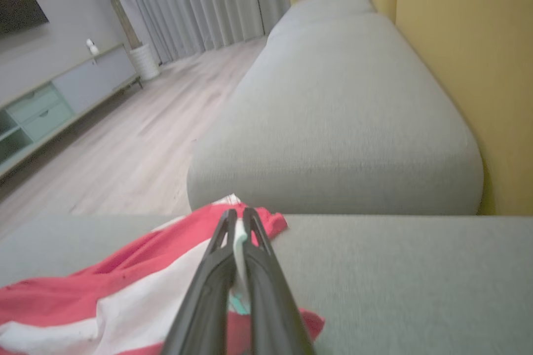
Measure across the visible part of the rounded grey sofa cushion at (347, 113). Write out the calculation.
True size ≈ 51.5 cm
Endpoints: (221, 112), (459, 114)
Apparent size = √((459 − 221)² + (114 − 112)²) = 238 px
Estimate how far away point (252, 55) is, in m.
2.487
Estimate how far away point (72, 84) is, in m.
2.051
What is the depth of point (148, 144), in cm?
158.8
